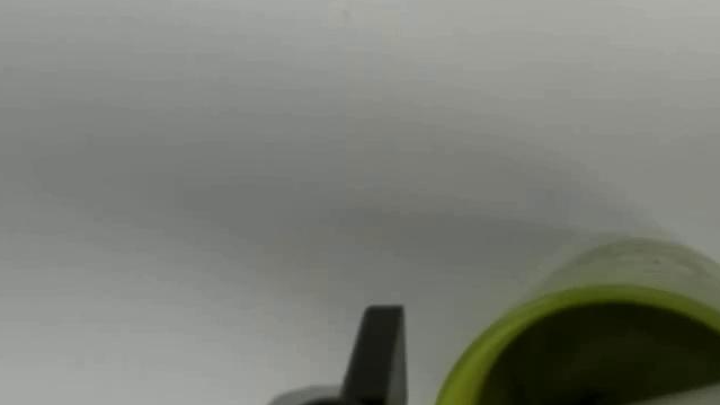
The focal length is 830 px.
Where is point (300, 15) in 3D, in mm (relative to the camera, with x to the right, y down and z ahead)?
(-20, -64, 294)

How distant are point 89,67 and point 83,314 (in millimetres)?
95

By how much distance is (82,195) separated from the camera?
1.099 ft

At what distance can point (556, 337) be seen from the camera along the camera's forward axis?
0.839 ft

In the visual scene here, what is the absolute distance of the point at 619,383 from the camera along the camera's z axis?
0.825ft

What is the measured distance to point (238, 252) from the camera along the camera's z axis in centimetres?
31.1

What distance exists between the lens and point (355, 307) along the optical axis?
0.29 metres

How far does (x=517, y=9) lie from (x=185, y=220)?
0.472ft

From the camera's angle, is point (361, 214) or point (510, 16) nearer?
point (510, 16)

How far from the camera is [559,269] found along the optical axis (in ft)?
0.87

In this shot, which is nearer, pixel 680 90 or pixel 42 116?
pixel 680 90

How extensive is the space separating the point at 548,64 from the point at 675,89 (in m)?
0.04

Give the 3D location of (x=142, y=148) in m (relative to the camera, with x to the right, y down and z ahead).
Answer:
(-0.079, -0.020, 0.323)

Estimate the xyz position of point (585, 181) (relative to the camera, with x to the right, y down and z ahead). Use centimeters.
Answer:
(7.3, -0.7, 26.1)

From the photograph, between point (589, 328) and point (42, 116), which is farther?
point (42, 116)

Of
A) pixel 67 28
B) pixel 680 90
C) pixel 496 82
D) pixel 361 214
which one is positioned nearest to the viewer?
pixel 680 90

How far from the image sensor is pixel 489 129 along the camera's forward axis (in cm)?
27.2

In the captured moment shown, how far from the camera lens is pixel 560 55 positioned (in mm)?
261

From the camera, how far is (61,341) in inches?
13.57

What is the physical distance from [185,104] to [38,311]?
0.11 metres

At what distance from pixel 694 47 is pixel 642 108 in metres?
0.02

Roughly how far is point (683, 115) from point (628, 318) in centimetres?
6.6

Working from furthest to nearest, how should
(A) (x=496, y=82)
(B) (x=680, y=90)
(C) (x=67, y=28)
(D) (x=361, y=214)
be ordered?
(C) (x=67, y=28)
(D) (x=361, y=214)
(A) (x=496, y=82)
(B) (x=680, y=90)
